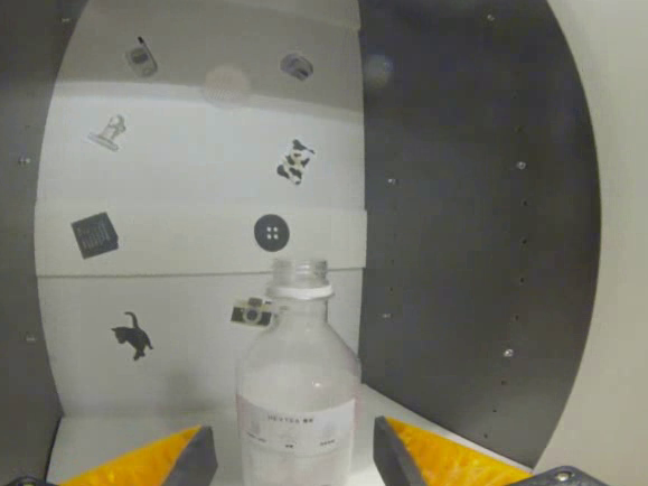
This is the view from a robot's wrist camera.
Which is nearer in depth, the white label at [298, 420] or point [547, 300]?
In the comparison between the white label at [298, 420] and point [547, 300], the closer to the camera is the white label at [298, 420].
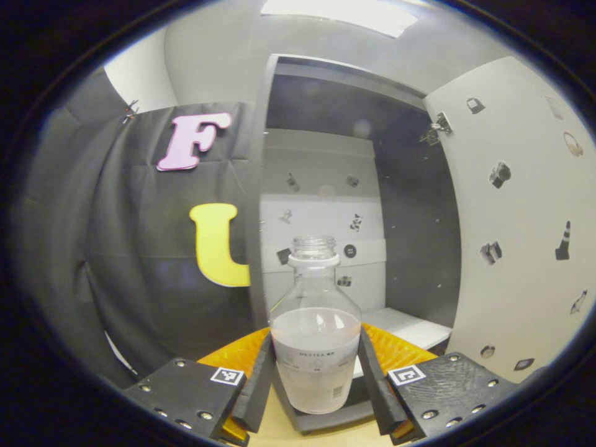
Which is nearer in depth, the open cabinet at [323, 205] or point [340, 356]?
In the comparison between the open cabinet at [323, 205] and point [340, 356], the closer to the camera is point [340, 356].
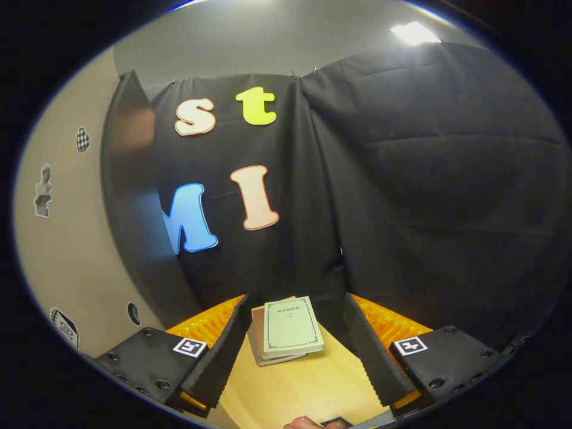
Which is nearer in depth, point [401, 302] or point [376, 353]?
In the comparison between point [401, 302] and point [376, 353], the closer to the camera is point [376, 353].
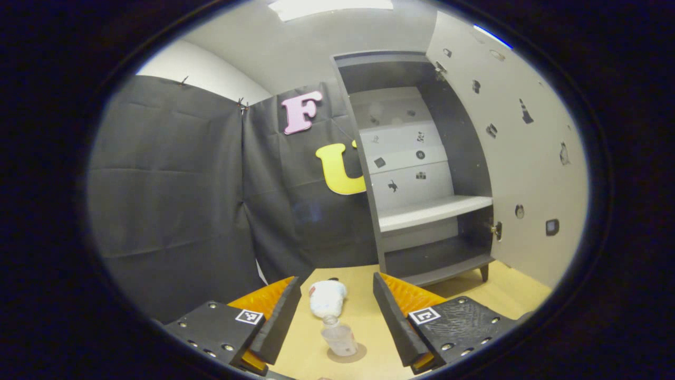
Which is nearer in depth, point [462, 221] or the white fluffy ball at [327, 297]?
In the comparison between point [462, 221] and the white fluffy ball at [327, 297], the closer to the camera is the white fluffy ball at [327, 297].
